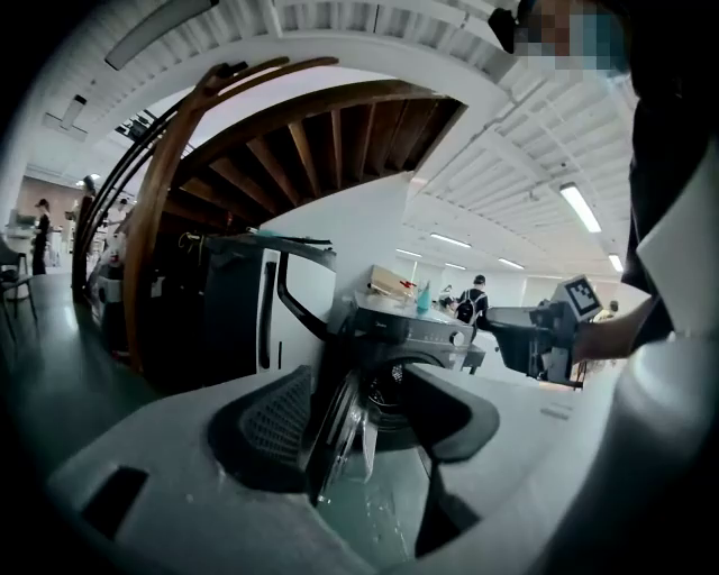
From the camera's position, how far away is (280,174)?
1.246 m

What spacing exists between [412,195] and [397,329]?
2.539 metres

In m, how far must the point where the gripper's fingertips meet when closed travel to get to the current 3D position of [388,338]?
0.620

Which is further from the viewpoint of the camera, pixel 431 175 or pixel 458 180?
pixel 458 180

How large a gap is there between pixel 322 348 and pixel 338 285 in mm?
1276

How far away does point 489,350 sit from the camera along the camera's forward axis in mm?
2619

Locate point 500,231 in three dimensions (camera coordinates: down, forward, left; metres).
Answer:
(-1.201, 3.124, -3.210)

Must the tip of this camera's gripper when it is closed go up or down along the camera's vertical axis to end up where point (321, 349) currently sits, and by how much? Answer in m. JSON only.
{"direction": "down", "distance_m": 0.302}

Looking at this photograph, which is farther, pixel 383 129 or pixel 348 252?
pixel 348 252

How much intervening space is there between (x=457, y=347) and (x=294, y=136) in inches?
61.82

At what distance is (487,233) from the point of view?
137.01 inches

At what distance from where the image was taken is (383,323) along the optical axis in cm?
68.8

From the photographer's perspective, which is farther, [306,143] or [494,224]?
[494,224]

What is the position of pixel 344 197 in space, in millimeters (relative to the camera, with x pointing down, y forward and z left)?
(-1089, 1970, 186)

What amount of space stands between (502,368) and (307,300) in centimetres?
336.3

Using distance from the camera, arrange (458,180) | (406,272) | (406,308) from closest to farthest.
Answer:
(406,308)
(458,180)
(406,272)

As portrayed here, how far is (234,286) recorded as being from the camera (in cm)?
67.3

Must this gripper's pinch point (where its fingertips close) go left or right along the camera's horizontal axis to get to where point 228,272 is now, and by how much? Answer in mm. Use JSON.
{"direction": "left", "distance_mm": 601}

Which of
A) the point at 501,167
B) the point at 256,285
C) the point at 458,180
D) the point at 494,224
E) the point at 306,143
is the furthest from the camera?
the point at 494,224

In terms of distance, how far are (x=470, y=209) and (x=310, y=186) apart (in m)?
2.927

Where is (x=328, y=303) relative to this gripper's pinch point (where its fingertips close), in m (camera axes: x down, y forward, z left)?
(0.048, 0.771, 0.170)

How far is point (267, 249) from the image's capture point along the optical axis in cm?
69.9

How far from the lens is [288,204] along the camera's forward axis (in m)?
1.859

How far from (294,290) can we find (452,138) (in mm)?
1852

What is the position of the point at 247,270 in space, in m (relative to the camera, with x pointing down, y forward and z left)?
(-0.065, 0.680, 0.499)

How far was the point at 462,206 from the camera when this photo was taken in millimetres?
2772

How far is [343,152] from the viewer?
1397 mm
